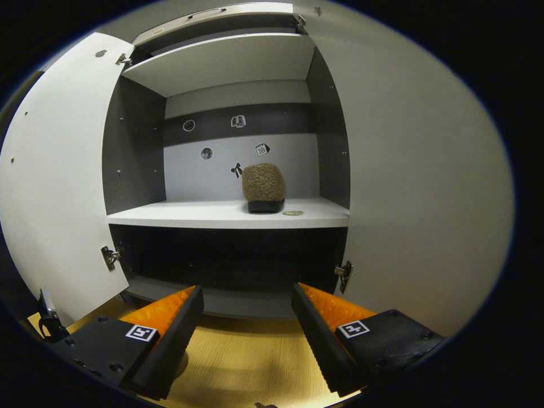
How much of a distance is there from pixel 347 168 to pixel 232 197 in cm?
34.5

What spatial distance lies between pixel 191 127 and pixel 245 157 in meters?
0.215

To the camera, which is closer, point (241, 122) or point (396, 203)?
point (396, 203)

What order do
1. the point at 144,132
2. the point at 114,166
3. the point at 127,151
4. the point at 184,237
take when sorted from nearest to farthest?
the point at 114,166 < the point at 127,151 < the point at 144,132 < the point at 184,237

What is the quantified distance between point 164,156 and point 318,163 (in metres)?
0.490

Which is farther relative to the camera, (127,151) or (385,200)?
(127,151)

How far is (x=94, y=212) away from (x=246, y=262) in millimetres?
411

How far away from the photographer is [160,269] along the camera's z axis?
0.386 metres

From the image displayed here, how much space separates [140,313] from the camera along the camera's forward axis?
7.2 cm

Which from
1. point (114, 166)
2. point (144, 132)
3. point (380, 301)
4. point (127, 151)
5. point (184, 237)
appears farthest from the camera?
point (184, 237)

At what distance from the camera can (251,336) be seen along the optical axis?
0.307 metres

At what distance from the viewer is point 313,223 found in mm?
244

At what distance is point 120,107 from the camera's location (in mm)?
265

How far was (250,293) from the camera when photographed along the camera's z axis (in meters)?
0.329

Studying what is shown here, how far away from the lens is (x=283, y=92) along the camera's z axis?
466mm

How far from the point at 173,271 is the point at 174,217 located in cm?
24.1

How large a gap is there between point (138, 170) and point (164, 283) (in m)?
0.343

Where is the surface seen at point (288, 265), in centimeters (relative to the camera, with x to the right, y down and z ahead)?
(4.9, 18.5, 45.7)

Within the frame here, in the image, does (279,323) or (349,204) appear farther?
(279,323)

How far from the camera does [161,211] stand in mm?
322

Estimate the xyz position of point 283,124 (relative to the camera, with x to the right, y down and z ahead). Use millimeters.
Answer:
(42, -265, 485)

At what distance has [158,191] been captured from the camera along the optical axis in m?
0.481

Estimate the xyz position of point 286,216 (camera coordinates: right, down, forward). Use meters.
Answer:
(0.021, 0.020, 0.263)
